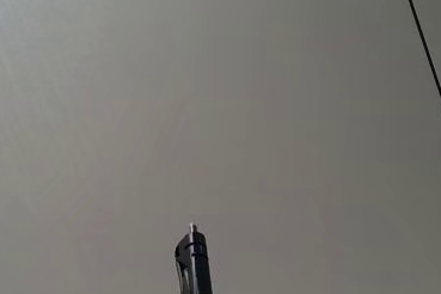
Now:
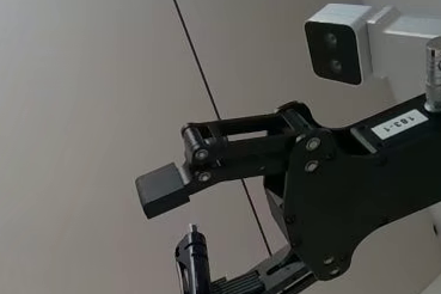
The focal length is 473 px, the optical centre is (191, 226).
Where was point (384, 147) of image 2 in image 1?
out of view
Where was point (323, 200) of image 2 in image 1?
out of view
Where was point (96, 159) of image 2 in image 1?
[270, 61]
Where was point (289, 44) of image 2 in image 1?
out of view
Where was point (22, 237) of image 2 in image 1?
[195, 143]
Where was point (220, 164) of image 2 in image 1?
moved
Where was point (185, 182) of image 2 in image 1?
moved
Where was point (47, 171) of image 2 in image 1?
[220, 75]
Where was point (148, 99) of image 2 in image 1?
out of view
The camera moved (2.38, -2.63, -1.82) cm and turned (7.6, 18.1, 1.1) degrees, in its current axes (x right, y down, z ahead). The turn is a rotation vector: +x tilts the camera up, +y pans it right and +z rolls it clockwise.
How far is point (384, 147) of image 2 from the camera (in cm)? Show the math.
In image 1: out of view, so can't triangulate
Depth ≈ 18.1 cm
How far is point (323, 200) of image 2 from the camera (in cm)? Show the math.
In image 1: out of view, so can't triangulate
Depth ≈ 18.8 cm
